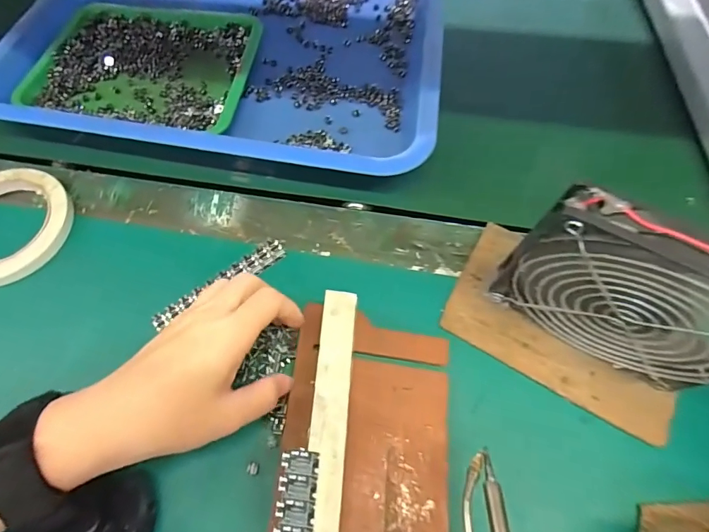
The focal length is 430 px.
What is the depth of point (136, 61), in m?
0.428
